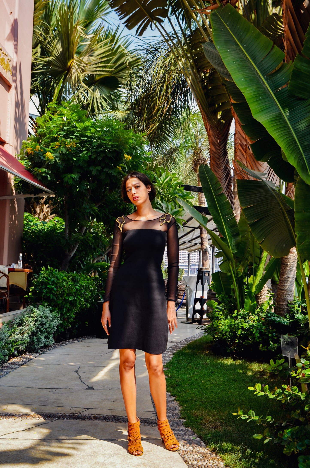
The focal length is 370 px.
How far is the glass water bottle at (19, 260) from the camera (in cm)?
632.0
